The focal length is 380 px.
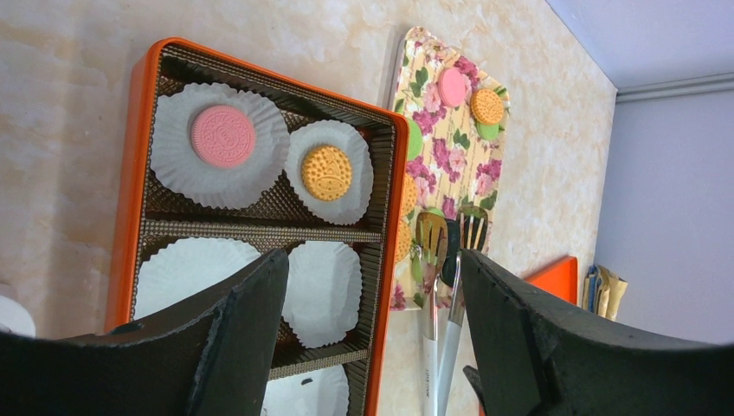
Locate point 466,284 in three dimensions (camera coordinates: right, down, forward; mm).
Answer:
(35, 28, 139)

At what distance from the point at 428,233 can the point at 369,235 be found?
4.54 inches

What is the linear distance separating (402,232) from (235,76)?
0.742 feet

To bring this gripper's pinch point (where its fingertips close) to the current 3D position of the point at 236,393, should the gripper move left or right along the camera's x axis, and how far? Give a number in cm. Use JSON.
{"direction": "left", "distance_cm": 3.5}

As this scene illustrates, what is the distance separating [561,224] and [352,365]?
528 millimetres

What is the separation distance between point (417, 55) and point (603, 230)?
2.391 feet

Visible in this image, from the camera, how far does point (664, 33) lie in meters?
0.650

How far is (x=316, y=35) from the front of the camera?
0.325m

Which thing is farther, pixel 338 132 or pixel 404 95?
pixel 404 95

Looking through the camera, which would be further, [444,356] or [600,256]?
[600,256]

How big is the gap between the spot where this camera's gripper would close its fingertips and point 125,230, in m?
0.150

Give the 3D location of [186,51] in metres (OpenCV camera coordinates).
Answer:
(-0.108, -0.091, 0.216)

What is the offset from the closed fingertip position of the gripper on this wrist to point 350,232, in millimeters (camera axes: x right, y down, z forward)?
(-18, 1, 164)

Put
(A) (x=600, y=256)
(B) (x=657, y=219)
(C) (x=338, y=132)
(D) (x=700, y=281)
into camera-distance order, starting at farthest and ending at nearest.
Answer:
(A) (x=600, y=256) > (B) (x=657, y=219) > (D) (x=700, y=281) > (C) (x=338, y=132)

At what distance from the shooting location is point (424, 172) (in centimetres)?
42.6

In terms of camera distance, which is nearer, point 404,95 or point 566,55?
point 404,95

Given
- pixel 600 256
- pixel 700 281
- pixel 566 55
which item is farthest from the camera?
pixel 600 256

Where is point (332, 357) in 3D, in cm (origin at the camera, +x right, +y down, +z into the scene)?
(-3.3, 12.3, 30.9)

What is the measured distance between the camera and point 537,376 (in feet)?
0.260

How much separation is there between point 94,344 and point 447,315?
18.15 inches

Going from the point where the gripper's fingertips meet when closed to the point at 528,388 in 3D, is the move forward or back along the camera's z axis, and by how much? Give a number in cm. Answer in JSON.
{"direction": "back", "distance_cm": 6.6}

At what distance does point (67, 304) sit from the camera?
22.6cm

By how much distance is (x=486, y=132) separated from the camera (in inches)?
19.35

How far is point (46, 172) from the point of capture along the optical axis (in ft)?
0.704

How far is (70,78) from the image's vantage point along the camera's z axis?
0.716ft

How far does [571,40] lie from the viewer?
66.8 cm

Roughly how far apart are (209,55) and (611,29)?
727 mm
